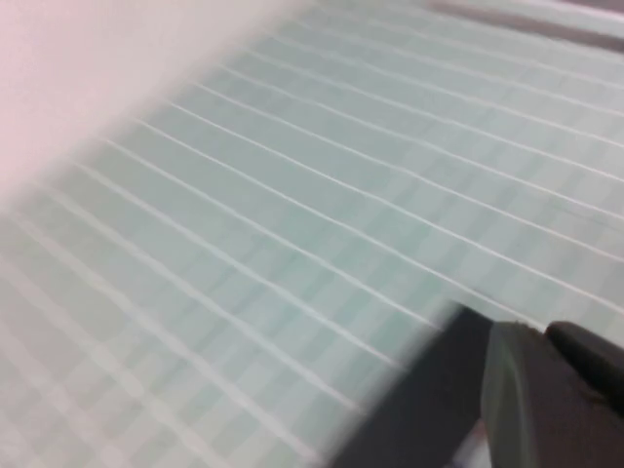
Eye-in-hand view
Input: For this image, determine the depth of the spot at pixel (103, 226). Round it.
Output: 63 centimetres
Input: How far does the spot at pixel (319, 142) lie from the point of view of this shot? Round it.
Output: 66 centimetres
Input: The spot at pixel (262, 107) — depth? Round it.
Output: 73 centimetres
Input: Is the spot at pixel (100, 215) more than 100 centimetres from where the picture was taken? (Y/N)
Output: N
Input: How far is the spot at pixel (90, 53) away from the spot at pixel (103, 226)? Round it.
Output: 21 centimetres
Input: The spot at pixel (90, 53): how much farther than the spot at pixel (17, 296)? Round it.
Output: 10 centimetres
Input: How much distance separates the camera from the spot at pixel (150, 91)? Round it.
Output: 76 centimetres
